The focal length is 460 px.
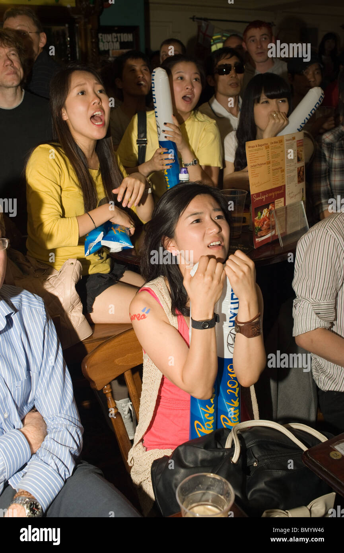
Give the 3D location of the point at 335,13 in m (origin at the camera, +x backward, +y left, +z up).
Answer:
(-7.07, -2.50, 4.03)

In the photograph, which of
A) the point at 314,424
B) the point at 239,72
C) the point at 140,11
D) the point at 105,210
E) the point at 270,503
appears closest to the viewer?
the point at 270,503

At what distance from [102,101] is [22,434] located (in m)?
1.60

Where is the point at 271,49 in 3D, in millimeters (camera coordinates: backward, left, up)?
(-3705, -801, 1821)

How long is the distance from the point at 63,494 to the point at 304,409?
0.93m

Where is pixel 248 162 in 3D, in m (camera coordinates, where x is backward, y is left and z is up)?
(-1.91, -0.32, 0.47)

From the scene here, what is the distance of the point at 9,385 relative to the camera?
4.31 ft

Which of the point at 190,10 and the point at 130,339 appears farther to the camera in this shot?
the point at 190,10

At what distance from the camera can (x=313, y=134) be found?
10.7 ft

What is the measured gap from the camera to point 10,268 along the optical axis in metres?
1.89

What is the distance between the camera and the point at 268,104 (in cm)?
264

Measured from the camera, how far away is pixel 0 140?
8.23ft

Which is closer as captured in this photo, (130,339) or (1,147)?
(130,339)

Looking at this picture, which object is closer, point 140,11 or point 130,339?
point 130,339

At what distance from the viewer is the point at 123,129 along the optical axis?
131 inches

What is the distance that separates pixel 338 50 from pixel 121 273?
4896mm

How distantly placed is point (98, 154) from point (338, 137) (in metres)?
1.31

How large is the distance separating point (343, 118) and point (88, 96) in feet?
4.02

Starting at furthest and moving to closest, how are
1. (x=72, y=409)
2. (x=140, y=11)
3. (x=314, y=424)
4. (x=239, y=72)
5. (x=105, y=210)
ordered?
(x=140, y=11) → (x=239, y=72) → (x=105, y=210) → (x=314, y=424) → (x=72, y=409)

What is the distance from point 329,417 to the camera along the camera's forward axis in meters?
1.66

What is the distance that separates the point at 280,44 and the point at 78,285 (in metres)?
5.09

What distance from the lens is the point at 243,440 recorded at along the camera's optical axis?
117 centimetres

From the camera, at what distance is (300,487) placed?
110cm
